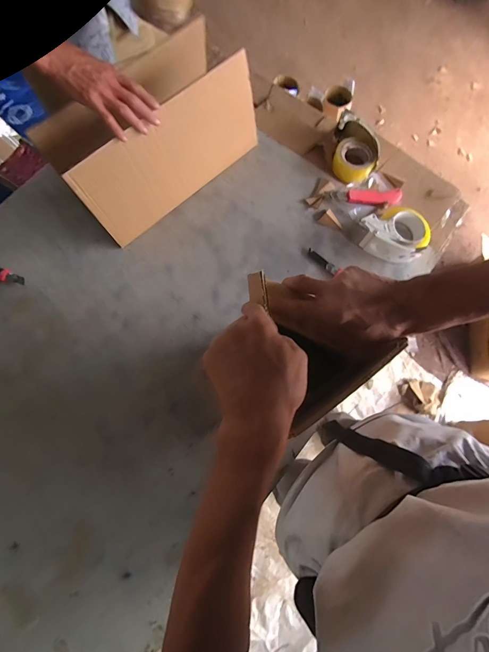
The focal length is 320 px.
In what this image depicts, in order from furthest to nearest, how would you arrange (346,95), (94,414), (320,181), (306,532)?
(346,95), (320,181), (94,414), (306,532)

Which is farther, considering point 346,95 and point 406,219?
point 346,95

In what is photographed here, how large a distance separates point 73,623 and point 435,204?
1190 millimetres

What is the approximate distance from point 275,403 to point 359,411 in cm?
123.2

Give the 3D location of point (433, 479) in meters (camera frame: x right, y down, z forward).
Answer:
(0.225, 0.182, 0.376)

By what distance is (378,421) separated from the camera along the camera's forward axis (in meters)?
0.515

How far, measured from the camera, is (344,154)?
0.795 m

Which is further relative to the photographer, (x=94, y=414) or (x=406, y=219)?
(x=406, y=219)

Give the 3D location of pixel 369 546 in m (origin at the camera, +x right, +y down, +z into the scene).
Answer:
(0.116, 0.205, 0.296)

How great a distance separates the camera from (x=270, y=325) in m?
0.296

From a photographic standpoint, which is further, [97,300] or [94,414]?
[97,300]

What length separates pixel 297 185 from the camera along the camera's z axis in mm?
801

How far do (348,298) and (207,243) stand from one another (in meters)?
0.504

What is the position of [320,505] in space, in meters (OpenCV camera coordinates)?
(0.108, 0.254, 0.449)

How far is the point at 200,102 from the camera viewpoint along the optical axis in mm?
662

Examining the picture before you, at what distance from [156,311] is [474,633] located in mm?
672

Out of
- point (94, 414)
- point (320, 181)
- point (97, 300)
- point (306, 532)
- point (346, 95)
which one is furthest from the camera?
point (346, 95)

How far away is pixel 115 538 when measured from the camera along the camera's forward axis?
2.058 ft

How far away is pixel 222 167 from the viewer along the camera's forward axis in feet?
2.603

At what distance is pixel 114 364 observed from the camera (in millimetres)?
678

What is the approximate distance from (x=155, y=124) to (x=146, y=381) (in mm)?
512

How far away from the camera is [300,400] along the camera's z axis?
284 mm

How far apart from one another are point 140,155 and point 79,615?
87.8cm
